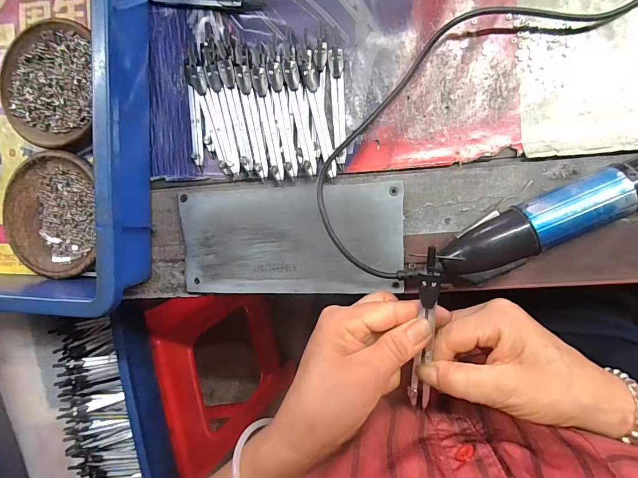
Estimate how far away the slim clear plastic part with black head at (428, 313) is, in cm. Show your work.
Edge pixels: (430, 246), (416, 405)
Physical size ≈ 11.0 cm
Size in pixels = √((430 − 416)² + (405 − 246)²) = 160 px
Focal length ≈ 370 px
Distance from the camera = focal length × physical size / size in pixels = 370 × 11.0 / 160 = 25.4 cm
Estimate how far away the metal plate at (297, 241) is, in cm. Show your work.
Edge pixels: (184, 244), (403, 236)
Physical size ≈ 19.4 cm
Size in pixels = √((403 − 184)² + (244 − 236)²) = 219 px
Distance from the camera = focal length × physical size / size in pixels = 370 × 19.4 / 219 = 32.8 cm
